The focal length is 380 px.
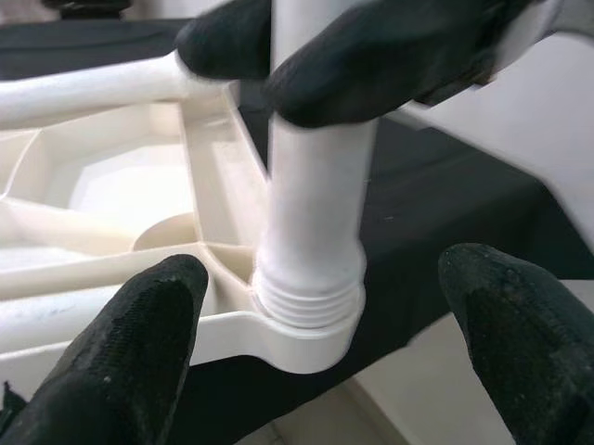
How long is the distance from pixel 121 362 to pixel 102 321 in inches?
0.43

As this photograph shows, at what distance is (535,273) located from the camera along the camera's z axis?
0.07 meters

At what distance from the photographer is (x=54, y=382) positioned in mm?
57

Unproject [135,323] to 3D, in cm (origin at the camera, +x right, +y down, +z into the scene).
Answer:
(-3.0, 1.9, 6.9)

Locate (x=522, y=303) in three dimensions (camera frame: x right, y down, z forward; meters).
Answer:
(0.041, 0.015, 0.069)

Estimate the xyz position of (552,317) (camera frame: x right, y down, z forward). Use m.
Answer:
(0.044, 0.017, 0.065)

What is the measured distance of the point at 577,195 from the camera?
459mm

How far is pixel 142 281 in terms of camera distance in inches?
3.16

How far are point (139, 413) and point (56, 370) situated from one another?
15mm

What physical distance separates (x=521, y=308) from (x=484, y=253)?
0.02 m

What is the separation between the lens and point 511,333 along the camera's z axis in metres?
0.07

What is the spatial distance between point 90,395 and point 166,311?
2.3cm

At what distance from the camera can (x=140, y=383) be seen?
0.06 meters

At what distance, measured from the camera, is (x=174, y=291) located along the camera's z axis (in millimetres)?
81

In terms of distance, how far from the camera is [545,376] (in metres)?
0.06

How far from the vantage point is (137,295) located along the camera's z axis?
7.5 centimetres
